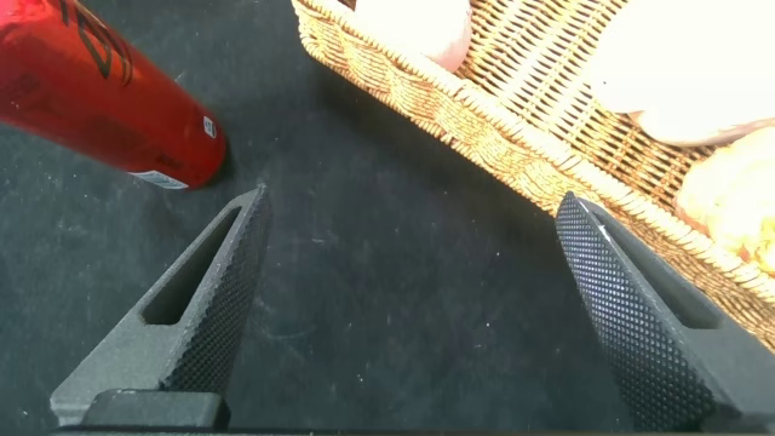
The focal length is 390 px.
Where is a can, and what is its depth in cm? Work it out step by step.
Pixel: (103, 103)
Edges: (82, 153), (127, 43)
Size in the image = √((127 - 82)² + (153 - 43)²) = 119 px
Actual size ≈ 5.1 cm
Depth = focal length · actual size / size in the image = 390 · 5.1 / 119 = 16.7 cm
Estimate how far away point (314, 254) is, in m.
0.234
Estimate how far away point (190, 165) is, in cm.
22.3
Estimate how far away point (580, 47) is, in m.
0.239
